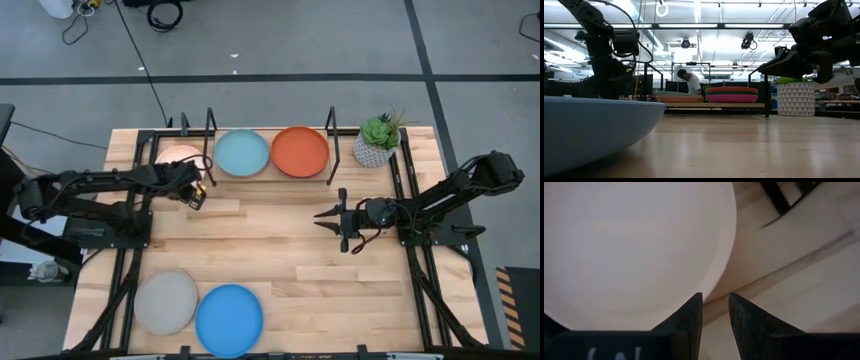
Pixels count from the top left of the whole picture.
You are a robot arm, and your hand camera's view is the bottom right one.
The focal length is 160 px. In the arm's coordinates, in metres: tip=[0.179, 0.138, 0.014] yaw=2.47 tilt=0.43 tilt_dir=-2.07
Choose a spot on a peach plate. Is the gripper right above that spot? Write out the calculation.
Peach plate: pixel (633, 246)
Spot straight below the gripper: (717, 297)
Error right in the picture ≈ -0.072 m
Error up in the picture ≈ 0.044 m
Picture right, in the arm's axes = (cos(yaw), sin(yaw)) = (cos(2.47), sin(2.47)) = (-0.783, 0.622)
Picture up, in the arm's axes = (-sin(yaw), cos(yaw)) = (-0.622, -0.783)
Move = error right * picture right + error up * picture up = -0.072 * (-0.783, 0.622) + 0.044 * (-0.622, -0.783) = (0.029, -0.079) m
Target = tip + move = (0.179, 0.138) + (0.029, -0.079) = (0.208, 0.059) m
Length of the move = sqrt(0.029^2 + (-0.079)^2) = 0.084 m
Lined up (within 0.02 m)? 0.084 >= 0.02, so no
